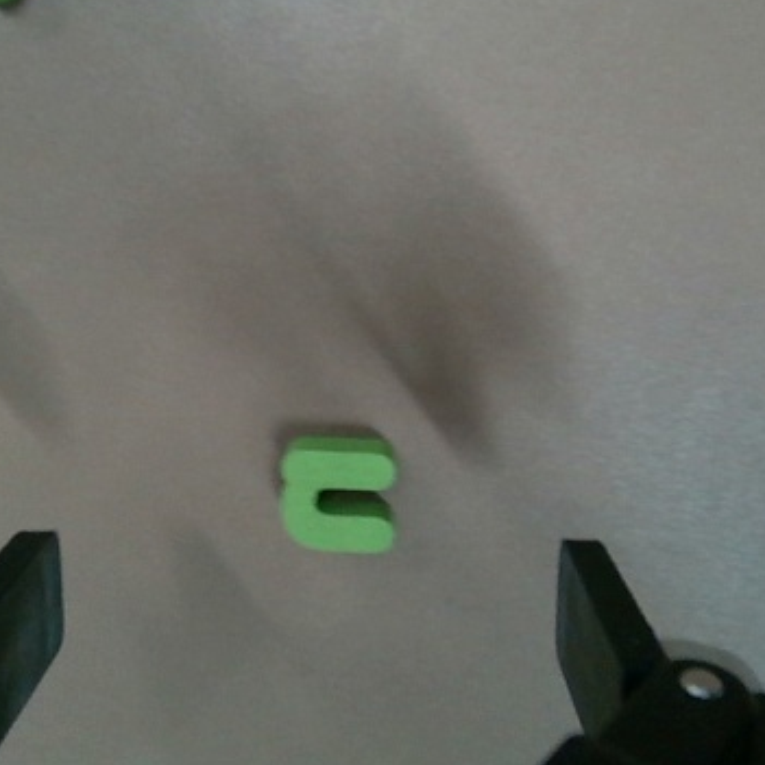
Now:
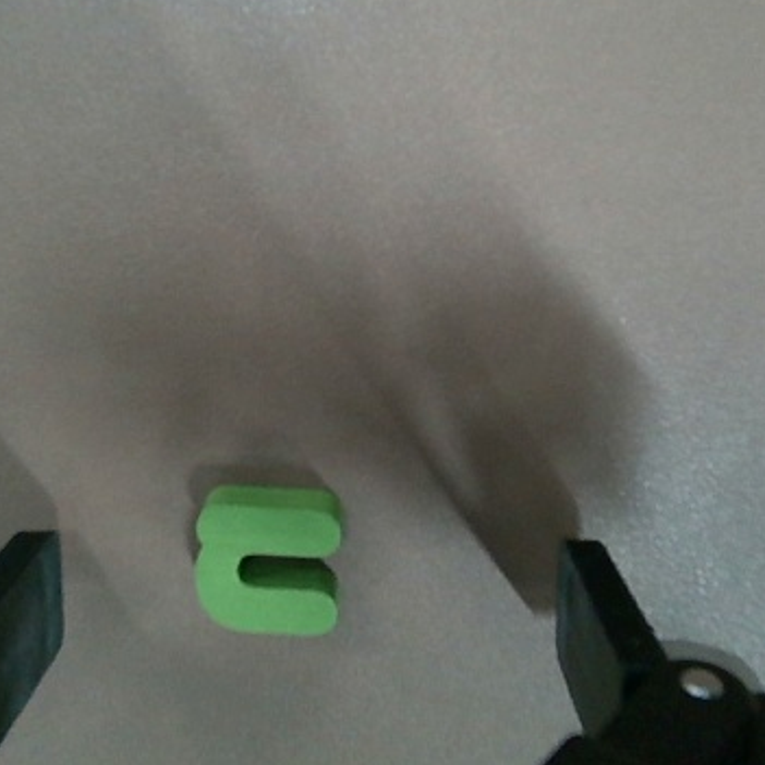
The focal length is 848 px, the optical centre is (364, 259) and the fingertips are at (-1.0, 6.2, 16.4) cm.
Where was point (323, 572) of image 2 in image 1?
[381, 503]
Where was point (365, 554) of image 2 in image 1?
[413, 488]
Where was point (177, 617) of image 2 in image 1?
[266, 543]
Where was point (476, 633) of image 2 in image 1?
[510, 555]
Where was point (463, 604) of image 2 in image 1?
[498, 531]
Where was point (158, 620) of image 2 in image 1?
[251, 545]
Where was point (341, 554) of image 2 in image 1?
[394, 488]
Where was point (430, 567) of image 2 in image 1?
[468, 500]
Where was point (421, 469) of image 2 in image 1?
[455, 423]
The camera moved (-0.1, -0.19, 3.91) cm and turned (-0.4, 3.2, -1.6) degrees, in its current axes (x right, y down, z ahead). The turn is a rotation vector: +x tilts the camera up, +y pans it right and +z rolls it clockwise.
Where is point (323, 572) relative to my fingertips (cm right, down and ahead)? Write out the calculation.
Same point in image 1: (381, 503)
Lens distortion: small
Corrected for the turn = (381, 503) rotated by (0.4, -3.2, 1.6) degrees = (327, 496)
Parallax in y = 496 − 572 = -76 px
Pixels from centre = 496 − 259 = 237 px
Depth = (focal length × move down − pixels from centre × move ahead) / parallax = (848 × (-0.19) − 237 × 3.91) / (-76) = (-161.12 − 926.67) / (-76) = -1087.79 / (-76) = 14.3 cm
Right of the camera = (x − centre x) × depth / focal length = (323 − 364) × 14.3 / 848 = -0.7 cm
Down from the camera = (y − centre y) × depth / focal length = (572 − 259) × 14.3 / 848 = 5.3 cm
From the fingertips = (right, down, depth) − fingertips = (-0.7, 5.3, 14.3) − (-1.0, 6.2, 16.4) = (0.3, -0.9, -2.1) cm
If I closed now, would that point be between the fingertips? maybe
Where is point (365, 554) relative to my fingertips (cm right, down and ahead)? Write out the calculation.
Same point in image 1: (413, 488)
Lens distortion: small
Corrected for the turn = (413, 488) rotated by (0.4, -3.2, 1.6) degrees = (359, 482)
Parallax in y = 482 − 554 = -72 px
Pixels from centre = 482 − 259 = 223 px
Depth = (focal length × move down − pixels from centre × move ahead) / parallax = (848 × (-0.19) − 223 × 3.91) / (-72) = (-161.12 − 871.93) / (-72) = -1033.05 / (-72) = 14.3 cm
Right of the camera = (x − centre x) × depth / focal length = (365 − 364) × 14.3 / 848 = 0.0 cm
Down from the camera = (y − centre y) × depth / focal length = (554 − 259) × 14.3 / 848 = 5.0 cm
From the fingertips = (right, down, depth) − fingertips = (0.0, 5.0, 14.3) − (-1.0, 6.2, 16.4) = (1.0, -1.2, -2.1) cm
If I closed now, would that point be between the fingertips? maybe
